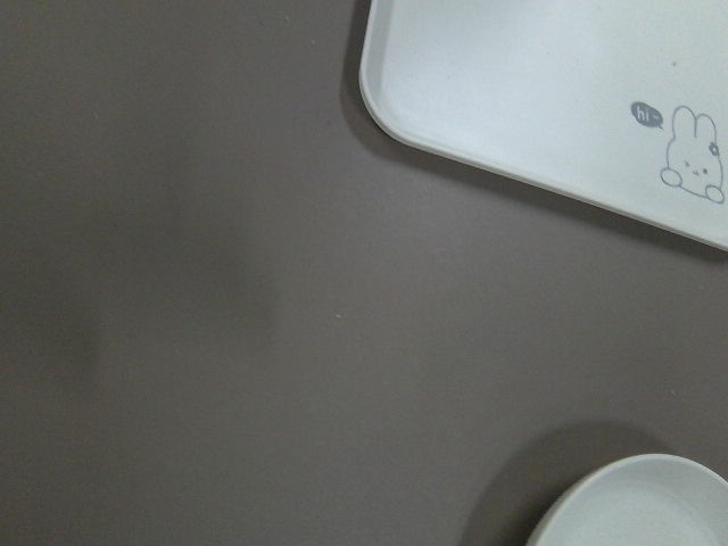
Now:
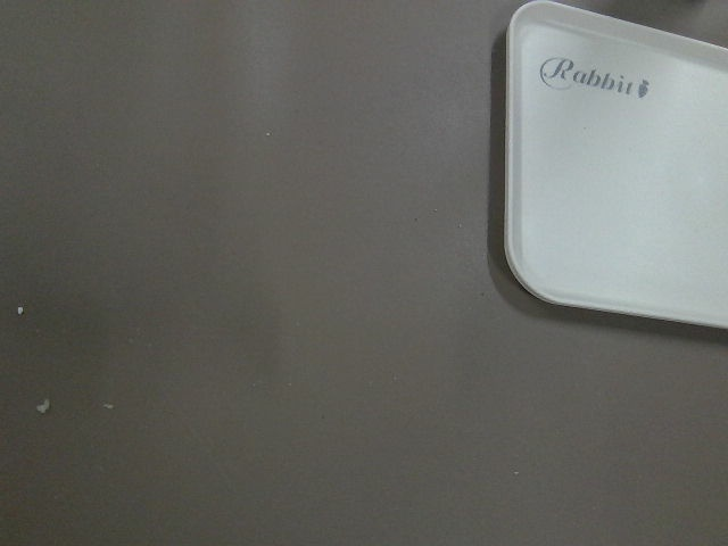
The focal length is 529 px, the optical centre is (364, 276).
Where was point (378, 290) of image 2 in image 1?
[203, 96]
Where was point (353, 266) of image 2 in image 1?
[176, 64]
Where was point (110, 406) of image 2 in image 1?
out of view
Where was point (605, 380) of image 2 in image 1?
[449, 232]
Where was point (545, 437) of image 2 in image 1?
[373, 279]
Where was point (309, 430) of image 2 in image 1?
[97, 235]
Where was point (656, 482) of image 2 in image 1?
[485, 339]
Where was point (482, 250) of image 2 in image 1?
[335, 75]
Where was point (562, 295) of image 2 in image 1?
[417, 137]
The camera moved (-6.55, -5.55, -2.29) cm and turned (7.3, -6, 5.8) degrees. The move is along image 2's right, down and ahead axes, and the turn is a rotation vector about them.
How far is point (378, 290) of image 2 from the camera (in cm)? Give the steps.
Match in image 1: (203, 96)
Lens distortion: small
With the camera's turn undone = (203, 96) rotated by (-7.3, 6, -5.8) degrees = (253, 185)
Shift in x = 253 - 378 = -125 px
Pixels from centre = 253 - 364 = -111 px
Depth = (focal length * move right - pixels from centre * move ahead) / shift = (529 * (-6.55) - (-111) * (-2.29)) / (-125) = (-3464.95 - 254.19) / (-125) = -3719.14 / (-125) = 29.8 cm
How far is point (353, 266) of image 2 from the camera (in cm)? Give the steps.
Match in image 1: (176, 64)
Lens distortion: small
With the camera's turn undone = (176, 64) rotated by (-7.3, 6, -5.8) degrees = (227, 160)
Shift in x = 227 - 353 = -126 px
Pixels from centre = 227 - 364 = -137 px
Depth = (focal length * move right - pixels from centre * move ahead) / shift = (529 * (-6.55) - (-137) * (-2.29)) / (-126) = (-3464.95 - 313.73) / (-126) = -3778.68 / (-126) = 30.0 cm
